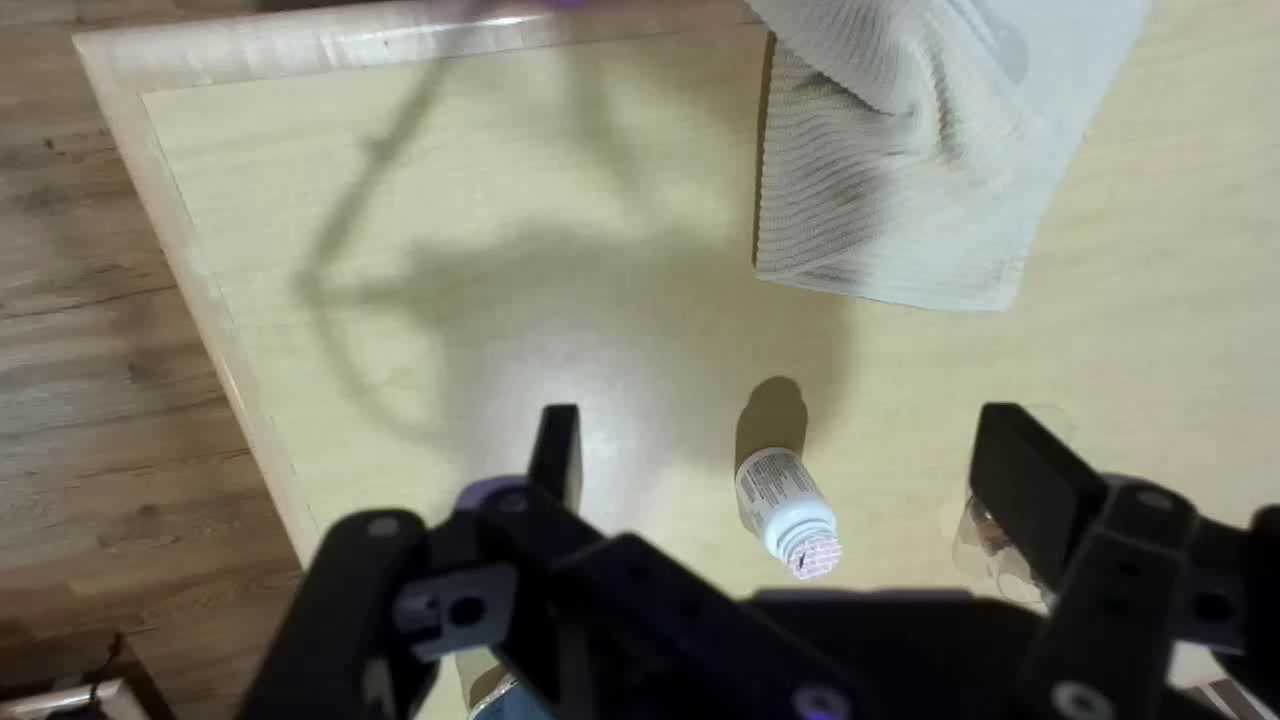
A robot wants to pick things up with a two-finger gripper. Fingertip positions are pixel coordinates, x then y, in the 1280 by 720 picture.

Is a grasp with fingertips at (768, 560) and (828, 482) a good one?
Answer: Yes

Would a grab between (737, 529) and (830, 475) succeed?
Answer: No

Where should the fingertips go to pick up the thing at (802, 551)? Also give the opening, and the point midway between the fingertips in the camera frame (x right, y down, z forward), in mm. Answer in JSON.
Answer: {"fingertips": [[748, 546], [841, 496]], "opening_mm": 69, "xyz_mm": [98, 104, 480]}

